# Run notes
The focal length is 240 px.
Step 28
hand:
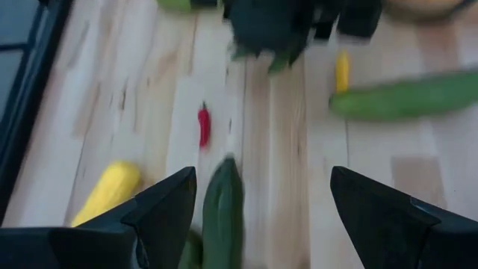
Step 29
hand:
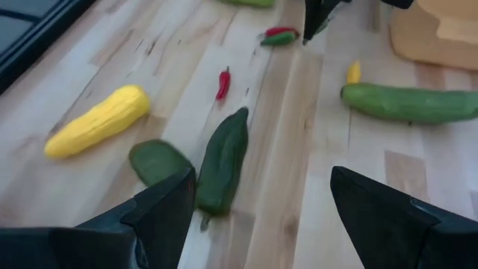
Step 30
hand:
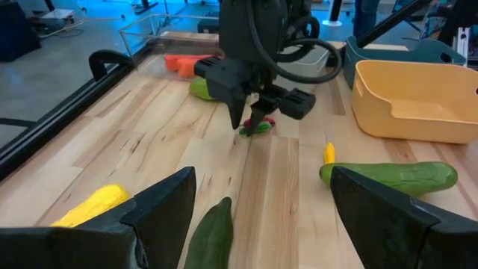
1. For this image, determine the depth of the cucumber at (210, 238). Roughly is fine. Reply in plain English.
24 centimeters from the camera.
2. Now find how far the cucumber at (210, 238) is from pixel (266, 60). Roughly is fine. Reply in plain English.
roughly 18 centimeters
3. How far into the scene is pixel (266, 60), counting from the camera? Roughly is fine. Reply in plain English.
Around 23 centimeters.
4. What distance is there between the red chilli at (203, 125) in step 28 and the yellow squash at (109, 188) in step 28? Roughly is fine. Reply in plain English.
About 13 centimeters.
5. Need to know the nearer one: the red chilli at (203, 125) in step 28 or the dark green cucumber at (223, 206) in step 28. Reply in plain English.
The dark green cucumber, it seems.
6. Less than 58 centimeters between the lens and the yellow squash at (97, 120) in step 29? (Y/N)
Y
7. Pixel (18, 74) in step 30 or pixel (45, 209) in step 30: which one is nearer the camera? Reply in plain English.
Pretty sure it's pixel (45, 209) in step 30.
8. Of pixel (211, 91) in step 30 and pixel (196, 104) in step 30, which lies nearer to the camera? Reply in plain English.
That would be pixel (211, 91) in step 30.
